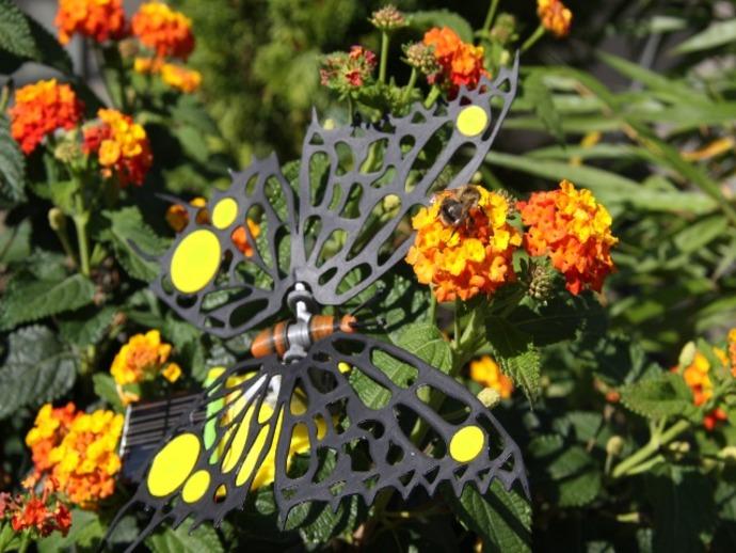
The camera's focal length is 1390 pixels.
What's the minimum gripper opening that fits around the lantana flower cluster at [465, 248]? Best guess: 1.3 inches.
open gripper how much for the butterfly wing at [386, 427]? 1.9 inches
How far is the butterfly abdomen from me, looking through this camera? Looks like 18.3 inches.
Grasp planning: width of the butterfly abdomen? Close to 0.3 inches.
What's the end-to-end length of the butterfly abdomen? Around 1.4 inches, longest side.
